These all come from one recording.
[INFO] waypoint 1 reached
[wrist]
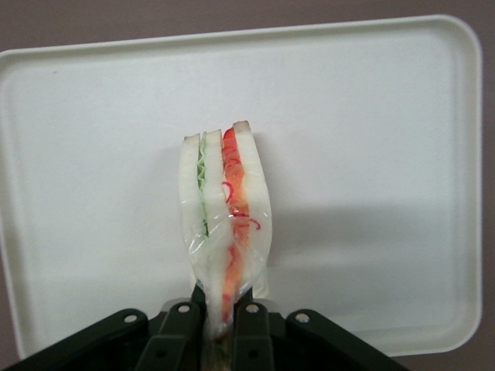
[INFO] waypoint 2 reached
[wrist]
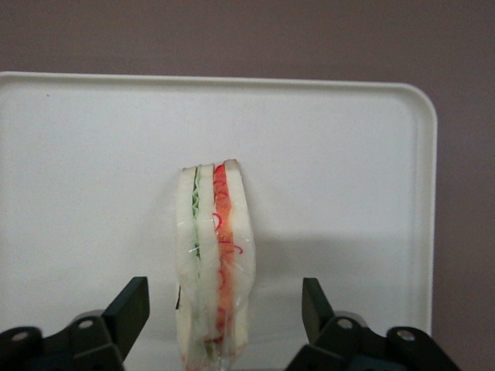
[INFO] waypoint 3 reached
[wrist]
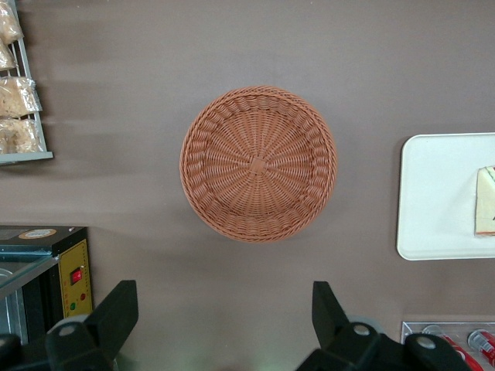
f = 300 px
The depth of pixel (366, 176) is 24 in.
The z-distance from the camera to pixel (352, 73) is 23 in.
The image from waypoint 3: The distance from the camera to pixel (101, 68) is 23 in.
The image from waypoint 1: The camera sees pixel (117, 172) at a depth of 9 in.
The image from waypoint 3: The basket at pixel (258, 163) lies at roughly 24 in from the camera.
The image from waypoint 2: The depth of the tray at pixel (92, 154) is 10 in.
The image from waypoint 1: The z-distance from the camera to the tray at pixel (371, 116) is 9 in.
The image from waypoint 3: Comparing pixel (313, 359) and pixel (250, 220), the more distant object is pixel (250, 220).
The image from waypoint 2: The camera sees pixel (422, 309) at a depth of 11 in.
